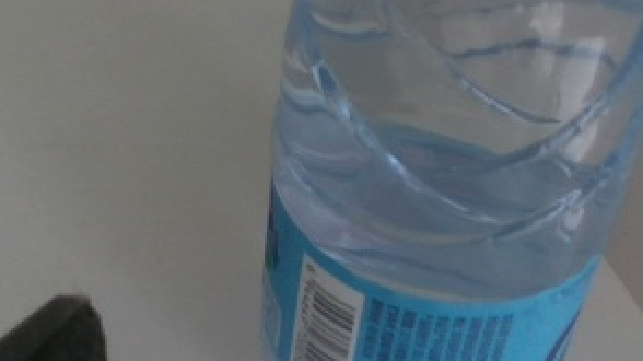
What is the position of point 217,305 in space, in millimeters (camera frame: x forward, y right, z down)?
(241, -25, 30)

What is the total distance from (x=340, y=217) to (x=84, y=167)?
0.123 m

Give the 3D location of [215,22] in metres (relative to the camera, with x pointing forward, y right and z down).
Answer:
(0.335, -0.036, -0.054)

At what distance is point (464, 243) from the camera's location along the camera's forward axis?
0.541 ft

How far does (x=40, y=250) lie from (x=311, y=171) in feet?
0.335

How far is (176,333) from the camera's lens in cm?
23.3

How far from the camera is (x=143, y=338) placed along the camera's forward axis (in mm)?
231

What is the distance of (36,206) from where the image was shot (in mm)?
259

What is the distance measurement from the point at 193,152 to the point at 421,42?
5.57 inches

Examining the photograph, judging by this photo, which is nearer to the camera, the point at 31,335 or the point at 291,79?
the point at 31,335

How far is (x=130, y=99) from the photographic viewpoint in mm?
298

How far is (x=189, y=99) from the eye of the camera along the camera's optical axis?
301mm

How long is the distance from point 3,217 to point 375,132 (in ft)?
0.427

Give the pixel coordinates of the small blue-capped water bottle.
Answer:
[456, 123]

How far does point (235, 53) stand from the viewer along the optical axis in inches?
12.66

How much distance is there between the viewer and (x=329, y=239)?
0.174m

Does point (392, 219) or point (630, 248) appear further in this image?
point (630, 248)

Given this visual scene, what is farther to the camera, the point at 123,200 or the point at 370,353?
the point at 123,200
